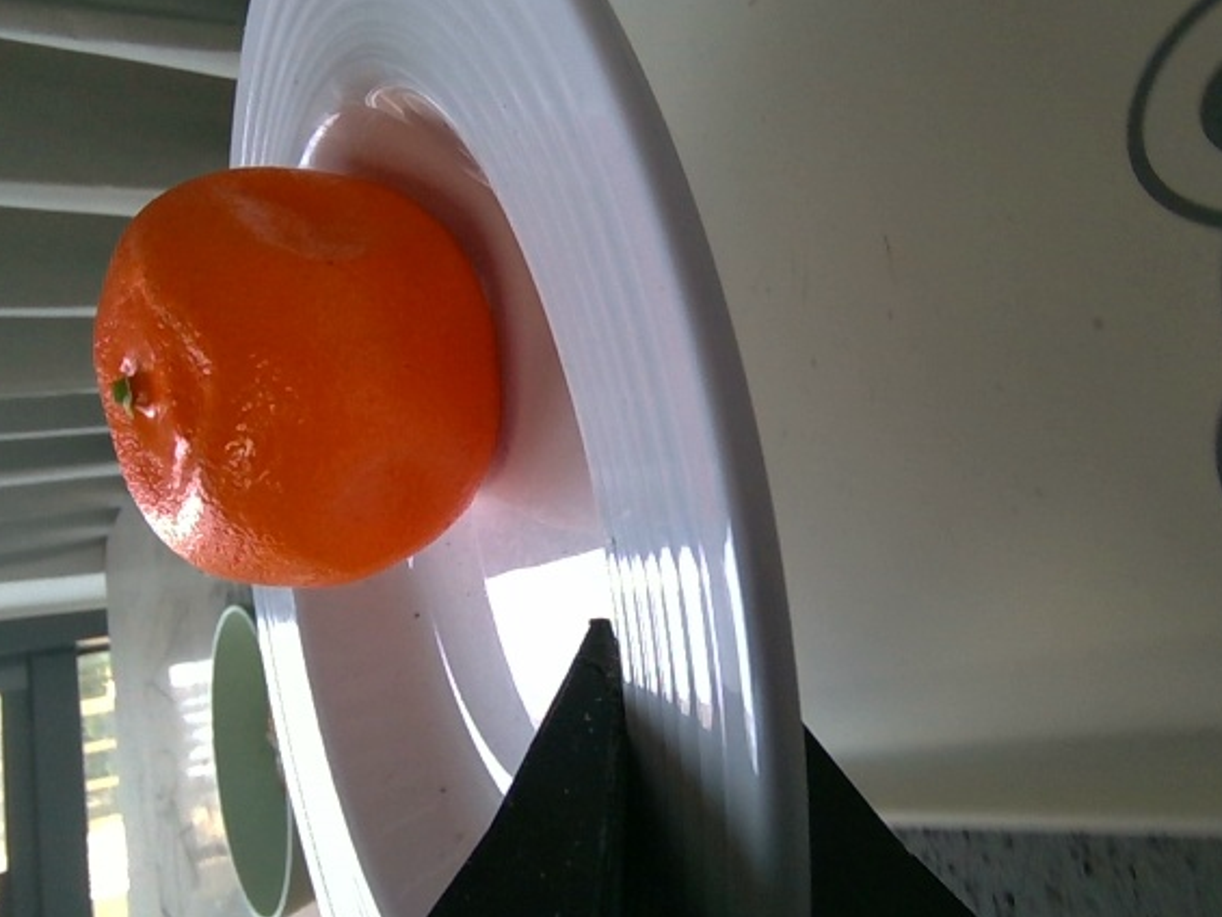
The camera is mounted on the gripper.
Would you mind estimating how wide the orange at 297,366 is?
64 mm
